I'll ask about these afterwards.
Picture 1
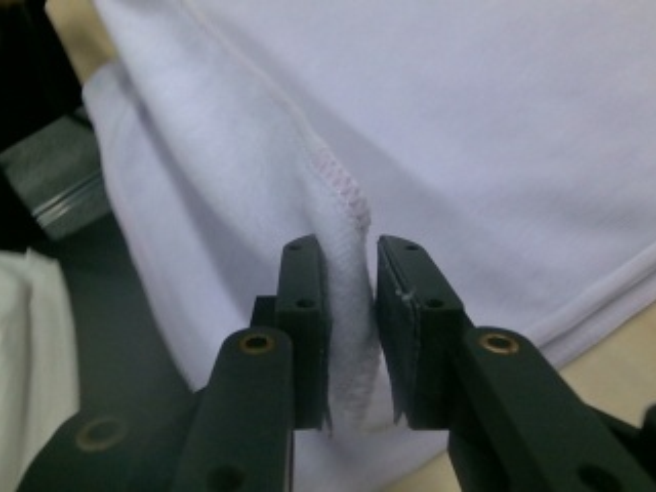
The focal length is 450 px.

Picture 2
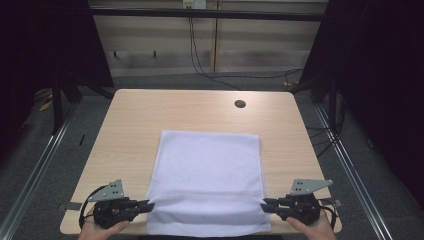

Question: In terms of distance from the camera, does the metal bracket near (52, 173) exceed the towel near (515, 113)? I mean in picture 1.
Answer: yep

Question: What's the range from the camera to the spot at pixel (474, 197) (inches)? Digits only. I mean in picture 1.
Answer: 7.8

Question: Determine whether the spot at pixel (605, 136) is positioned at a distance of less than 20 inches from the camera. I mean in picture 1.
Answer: yep

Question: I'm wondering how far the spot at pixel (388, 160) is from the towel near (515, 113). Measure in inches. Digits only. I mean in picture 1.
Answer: 2.6

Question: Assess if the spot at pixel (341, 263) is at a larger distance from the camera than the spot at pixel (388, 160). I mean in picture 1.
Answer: nope

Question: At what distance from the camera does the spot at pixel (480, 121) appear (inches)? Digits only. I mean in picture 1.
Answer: 8.8

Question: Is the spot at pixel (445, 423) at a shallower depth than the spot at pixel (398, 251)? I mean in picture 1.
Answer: yep

